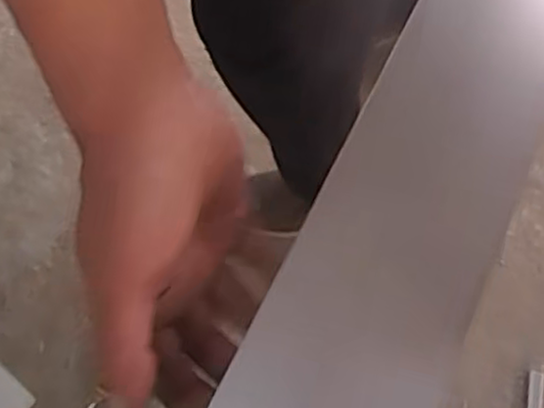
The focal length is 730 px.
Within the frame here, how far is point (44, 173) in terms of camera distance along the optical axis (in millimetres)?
1330

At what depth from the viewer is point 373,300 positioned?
0.986 ft

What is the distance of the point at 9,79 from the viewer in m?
1.469

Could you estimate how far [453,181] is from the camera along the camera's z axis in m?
0.317

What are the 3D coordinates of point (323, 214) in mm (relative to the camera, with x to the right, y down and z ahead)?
(22, 4, 317)

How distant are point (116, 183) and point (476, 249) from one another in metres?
0.150

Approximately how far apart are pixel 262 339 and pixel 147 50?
0.128 meters

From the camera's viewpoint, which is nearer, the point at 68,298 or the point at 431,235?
the point at 431,235

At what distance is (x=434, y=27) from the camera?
14.22 inches

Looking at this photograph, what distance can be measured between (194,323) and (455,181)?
14.3 cm

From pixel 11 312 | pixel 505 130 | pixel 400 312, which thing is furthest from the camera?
pixel 11 312

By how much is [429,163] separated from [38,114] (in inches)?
47.92

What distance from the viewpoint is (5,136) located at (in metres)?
1.361

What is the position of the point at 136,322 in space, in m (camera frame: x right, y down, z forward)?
(-0.055, 0.048, 0.304)

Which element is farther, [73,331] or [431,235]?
[73,331]

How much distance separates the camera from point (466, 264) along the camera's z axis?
30.0cm

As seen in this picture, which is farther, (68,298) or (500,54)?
(68,298)

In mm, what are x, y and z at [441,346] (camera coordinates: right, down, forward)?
(66, 55, 288)

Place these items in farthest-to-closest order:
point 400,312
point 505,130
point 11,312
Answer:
1. point 11,312
2. point 505,130
3. point 400,312

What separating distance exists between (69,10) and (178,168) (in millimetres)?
78

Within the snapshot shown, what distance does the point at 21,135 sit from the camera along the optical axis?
4.528ft

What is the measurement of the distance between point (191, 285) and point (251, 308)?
35 mm

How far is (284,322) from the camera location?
0.300 metres
